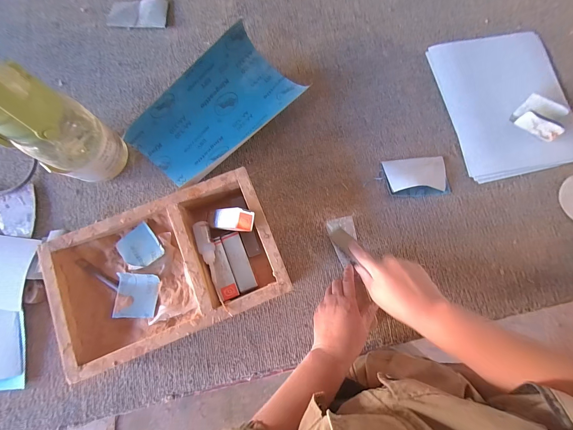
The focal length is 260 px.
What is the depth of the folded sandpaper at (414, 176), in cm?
45.1
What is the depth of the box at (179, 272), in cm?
39.4
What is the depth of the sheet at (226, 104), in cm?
45.2
